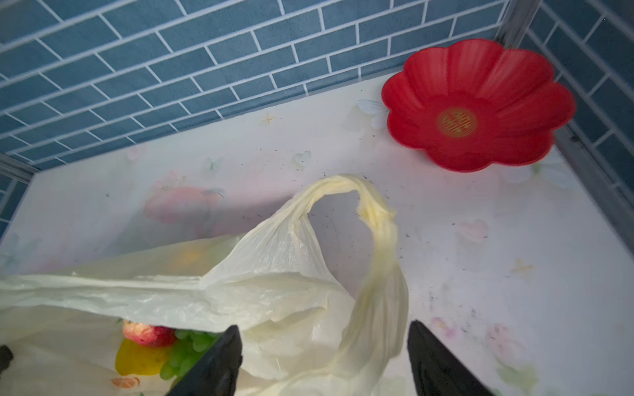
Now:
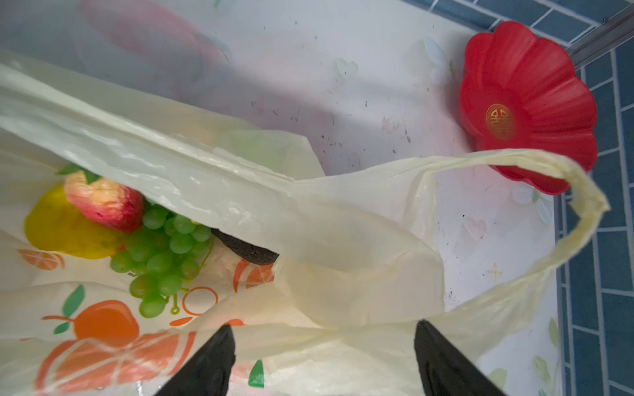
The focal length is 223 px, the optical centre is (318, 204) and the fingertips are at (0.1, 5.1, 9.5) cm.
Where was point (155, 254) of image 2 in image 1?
[185, 357]
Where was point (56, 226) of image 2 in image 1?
[128, 356]
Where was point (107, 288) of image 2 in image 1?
[160, 392]
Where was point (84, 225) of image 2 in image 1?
[142, 350]
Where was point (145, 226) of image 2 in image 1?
[178, 338]
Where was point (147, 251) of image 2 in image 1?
[180, 357]
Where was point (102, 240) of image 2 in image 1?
[155, 357]
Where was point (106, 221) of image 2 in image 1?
[148, 343]
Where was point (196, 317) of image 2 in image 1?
out of view
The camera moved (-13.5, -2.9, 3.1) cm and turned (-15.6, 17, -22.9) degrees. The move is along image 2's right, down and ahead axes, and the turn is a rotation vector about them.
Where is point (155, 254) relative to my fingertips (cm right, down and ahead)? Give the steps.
In image 1: (185, 357)
Lens distortion: small
Without the rotation = (185, 357) rotated by (15.6, -17, 22.9) degrees = (48, 227)
Parallax in x = 48 - 155 = -107 px
Pixels from centre = 48 - 318 = -270 px
Depth = (focal length · move right - pixels from centre · move ahead) / parallax = (223 · (-13.5) - (-270) · 3.1) / (-107) = (-3010.5 - (-837)) / (-107) = -2173.5 / (-107) = 20.3 cm
Right of the camera ≈ -15.0 cm
Down from the camera ≈ 4.3 cm
From the fingertips = (right, down, depth) - fingertips = (-15.0, 4.3, 20.3) - (0.1, 5.1, 9.5) = (-15.1, -0.8, 10.8) cm
Would the fingertips close on that exact spot? no
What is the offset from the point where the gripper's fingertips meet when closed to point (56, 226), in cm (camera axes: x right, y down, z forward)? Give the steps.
In image 1: (128, 356)
Lens distortion: small
Without the rotation = (128, 356) rotated by (15.6, -17, 22.9) degrees = (-46, 204)
Parallax in x = -46 - 56 = -102 px
Pixels from centre = -46 - 318 = -364 px
Depth = (focal length · move right - pixels from centre · move ahead) / parallax = (223 · (-13.5) - (-364) · 3.1) / (-102) = (-3010.5 - (-1128.4)) / (-102) = -1882.1 / (-102) = 18.5 cm
Right of the camera ≈ -21.9 cm
Down from the camera ≈ 1.7 cm
From the fingertips = (right, down, depth) - fingertips = (-21.9, 1.7, 18.5) - (0.1, 5.1, 9.5) = (-22.0, -3.4, 9.0) cm
Would the fingertips close on that exact spot? no
